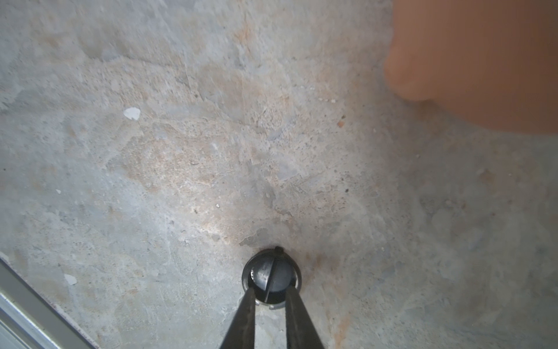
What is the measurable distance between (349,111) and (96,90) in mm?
143

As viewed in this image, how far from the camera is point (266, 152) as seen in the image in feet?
0.371

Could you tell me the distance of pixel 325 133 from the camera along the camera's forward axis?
0.110 metres

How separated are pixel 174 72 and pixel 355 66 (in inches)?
3.90

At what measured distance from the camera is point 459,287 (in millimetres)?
121

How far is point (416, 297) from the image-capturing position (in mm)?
123

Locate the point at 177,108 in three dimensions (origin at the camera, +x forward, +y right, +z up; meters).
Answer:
(0.111, -0.052, 0.040)

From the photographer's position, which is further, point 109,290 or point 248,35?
point 109,290

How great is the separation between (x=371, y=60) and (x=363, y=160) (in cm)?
4.9

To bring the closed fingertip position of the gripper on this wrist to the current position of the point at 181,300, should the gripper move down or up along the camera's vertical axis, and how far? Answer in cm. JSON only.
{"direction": "down", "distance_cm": 1.9}

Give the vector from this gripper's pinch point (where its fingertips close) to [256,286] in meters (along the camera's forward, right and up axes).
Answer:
(0.024, -0.009, -0.007)

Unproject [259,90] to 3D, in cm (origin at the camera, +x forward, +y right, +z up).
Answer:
(10.8, -0.6, 4.9)

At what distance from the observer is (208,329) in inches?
5.12

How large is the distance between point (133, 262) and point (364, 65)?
17.5 cm

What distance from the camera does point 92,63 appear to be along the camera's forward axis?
109 mm

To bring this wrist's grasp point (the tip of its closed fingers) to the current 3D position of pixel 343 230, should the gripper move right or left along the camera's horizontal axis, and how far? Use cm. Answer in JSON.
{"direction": "right", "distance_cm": 4.4}

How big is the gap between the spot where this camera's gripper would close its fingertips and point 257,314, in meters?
0.043

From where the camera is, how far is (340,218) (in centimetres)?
11.7

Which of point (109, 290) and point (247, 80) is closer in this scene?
point (247, 80)

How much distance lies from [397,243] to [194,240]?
0.406 ft

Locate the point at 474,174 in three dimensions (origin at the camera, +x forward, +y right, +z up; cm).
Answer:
(11.1, 11.6, 0.6)

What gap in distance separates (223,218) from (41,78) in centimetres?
12.7

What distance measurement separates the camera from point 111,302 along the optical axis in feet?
0.425

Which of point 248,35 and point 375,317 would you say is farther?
point 375,317

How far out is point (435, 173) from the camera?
0.112 metres
